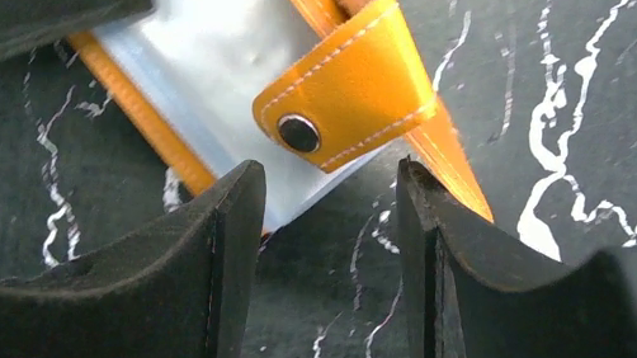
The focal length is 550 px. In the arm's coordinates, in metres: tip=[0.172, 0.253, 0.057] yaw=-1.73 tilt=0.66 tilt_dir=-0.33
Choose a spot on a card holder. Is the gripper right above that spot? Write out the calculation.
Card holder: pixel (278, 23)
Spot straight below the gripper: (315, 130)
Gap right in the image ≈ -0.011 m
Gap up in the image ≈ 0.038 m
Image right, in the arm's axes = (cos(yaw), sin(yaw)) = (cos(-1.73), sin(-1.73)) = (-0.159, -0.987)
Image up, in the arm's axes = (-sin(yaw), cos(yaw)) = (0.987, -0.159)
Move = gap right · image right + gap up · image up = -0.011 · (-0.159, -0.987) + 0.038 · (0.987, -0.159) = (0.039, 0.005) m
Target = tip + move = (0.172, 0.253) + (0.039, 0.005) = (0.211, 0.258) m
Distance to move = √(0.039² + 0.005²) = 0.039 m
Lined up (within 0.02 m)? 0.039 ≥ 0.02, so no
